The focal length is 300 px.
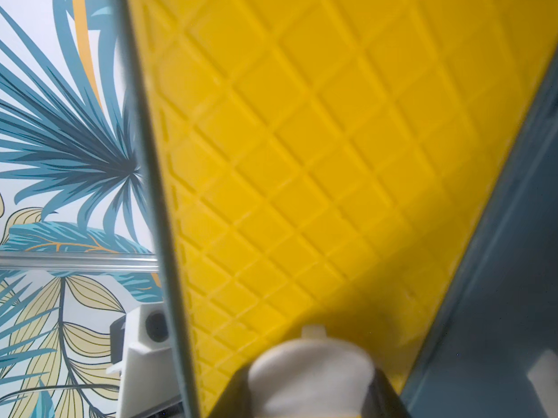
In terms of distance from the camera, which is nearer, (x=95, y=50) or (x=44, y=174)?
(x=95, y=50)

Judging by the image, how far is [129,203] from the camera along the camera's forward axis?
66.0cm

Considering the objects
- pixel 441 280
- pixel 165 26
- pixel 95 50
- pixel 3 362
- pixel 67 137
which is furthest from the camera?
pixel 3 362

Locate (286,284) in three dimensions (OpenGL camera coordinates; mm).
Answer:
(2, -19, -81)

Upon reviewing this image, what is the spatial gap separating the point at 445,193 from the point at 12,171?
74.2cm

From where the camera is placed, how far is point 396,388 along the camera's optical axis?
10.1cm

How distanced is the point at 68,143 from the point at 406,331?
0.611 m

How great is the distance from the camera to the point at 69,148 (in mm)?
549

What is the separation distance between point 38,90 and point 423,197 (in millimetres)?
573

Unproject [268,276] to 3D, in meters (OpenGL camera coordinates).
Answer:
(-0.002, -0.016, -0.080)

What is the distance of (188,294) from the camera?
3.30 inches

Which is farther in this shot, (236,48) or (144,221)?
(144,221)

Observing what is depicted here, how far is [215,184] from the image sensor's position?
66 mm

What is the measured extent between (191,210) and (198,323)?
0.036 m

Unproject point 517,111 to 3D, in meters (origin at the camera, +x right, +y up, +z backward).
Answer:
(0.047, 0.018, -0.055)

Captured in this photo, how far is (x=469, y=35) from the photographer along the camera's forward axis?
50 mm

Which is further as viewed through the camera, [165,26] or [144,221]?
[144,221]

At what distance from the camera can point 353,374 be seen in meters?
0.081

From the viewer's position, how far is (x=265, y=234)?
73 millimetres

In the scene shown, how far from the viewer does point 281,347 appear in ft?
0.270

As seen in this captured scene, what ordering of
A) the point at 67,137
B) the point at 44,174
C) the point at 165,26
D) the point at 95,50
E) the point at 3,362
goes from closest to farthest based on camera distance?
the point at 165,26, the point at 95,50, the point at 67,137, the point at 44,174, the point at 3,362

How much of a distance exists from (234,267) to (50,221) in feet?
2.606

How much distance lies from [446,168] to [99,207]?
2.411ft
